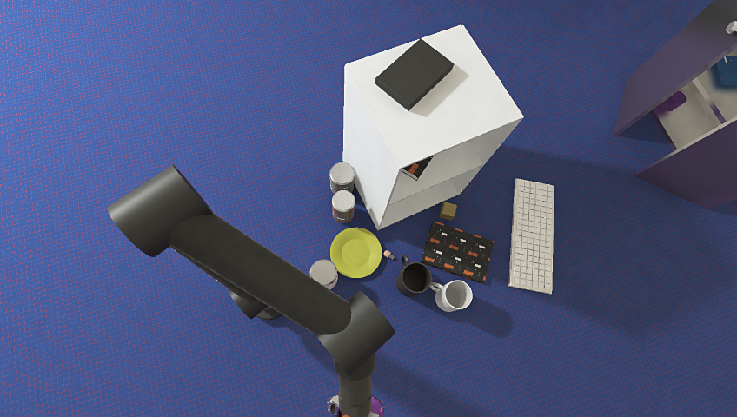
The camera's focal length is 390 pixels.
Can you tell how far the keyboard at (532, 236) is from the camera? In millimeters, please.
1223 millimetres
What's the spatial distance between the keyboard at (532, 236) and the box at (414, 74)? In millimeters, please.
691 millimetres
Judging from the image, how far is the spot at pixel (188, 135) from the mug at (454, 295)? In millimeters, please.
986 millimetres
